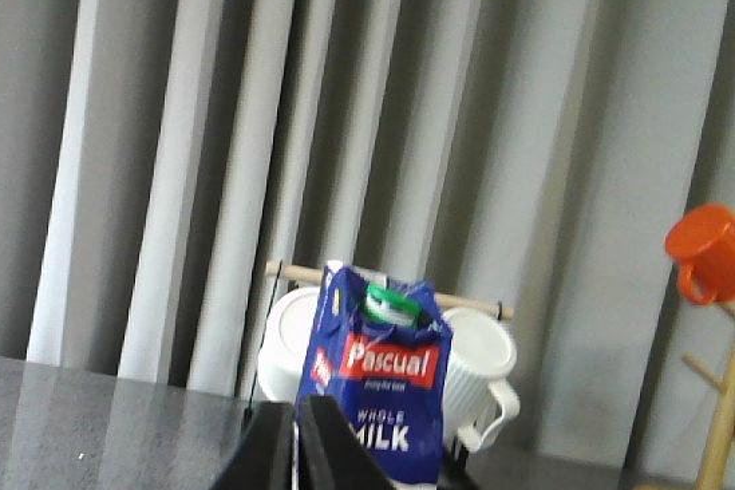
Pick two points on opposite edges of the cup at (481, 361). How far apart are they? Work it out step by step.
Real size ≈ 12.2 cm
Edges: (481, 311), (481, 449)
Size in the image = 449 − 311 = 138 px
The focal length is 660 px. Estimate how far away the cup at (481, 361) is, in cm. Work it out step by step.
Distance = focal length × real size ÷ size in the image = 660 × 12.2 ÷ 138 = 58.3 cm
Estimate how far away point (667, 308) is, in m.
0.812
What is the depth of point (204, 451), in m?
0.600
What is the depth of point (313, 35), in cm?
74.0
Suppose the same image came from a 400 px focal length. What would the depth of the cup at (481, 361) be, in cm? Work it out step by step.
Distance = focal length × real size ÷ size in the image = 400 × 12.2 ÷ 138 = 35.4 cm
